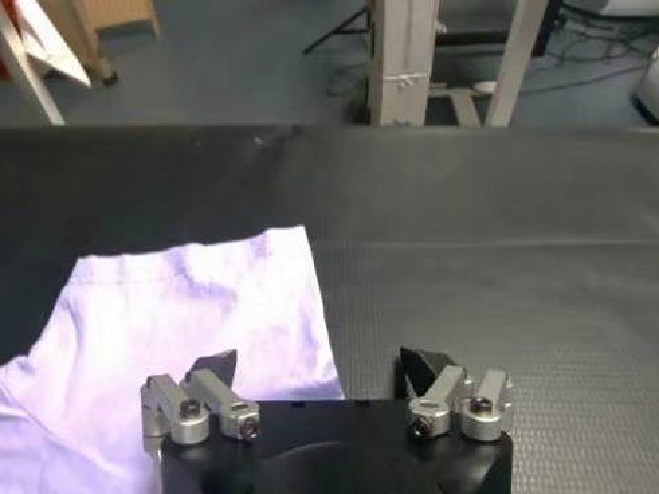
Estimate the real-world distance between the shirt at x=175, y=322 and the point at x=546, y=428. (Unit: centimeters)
Around 20.0 centimeters, point to point.
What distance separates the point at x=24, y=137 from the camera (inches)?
Estimated at 14.9 inches.
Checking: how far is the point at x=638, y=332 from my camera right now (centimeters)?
The point at x=638, y=332 sits about 24.2 centimeters away.
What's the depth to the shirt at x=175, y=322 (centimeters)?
Its depth is about 25.2 centimeters.
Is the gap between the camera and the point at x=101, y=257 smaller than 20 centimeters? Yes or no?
No
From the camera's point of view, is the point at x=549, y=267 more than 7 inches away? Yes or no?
Yes
